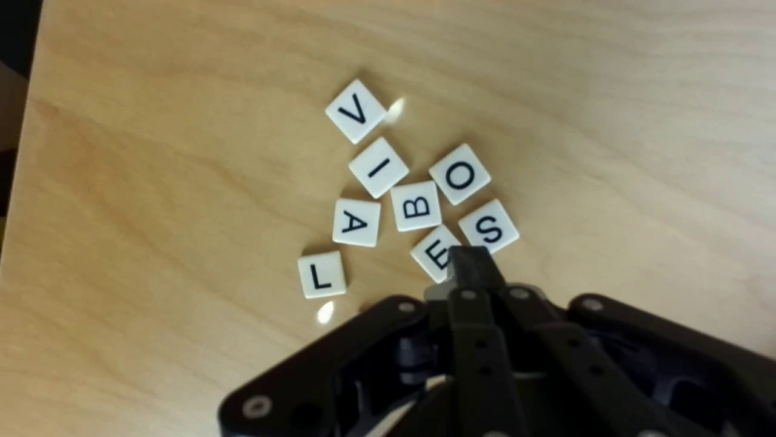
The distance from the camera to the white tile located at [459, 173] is 18 centimeters.
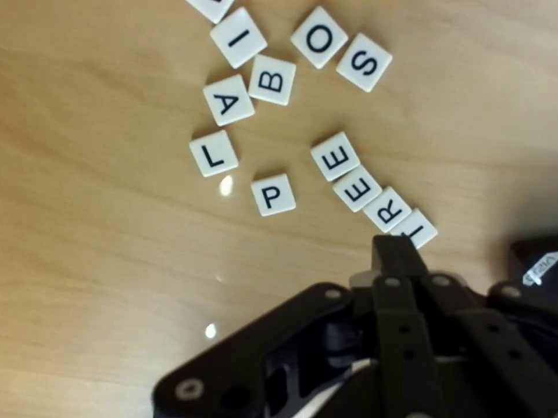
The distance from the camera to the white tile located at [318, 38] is 18 centimeters.
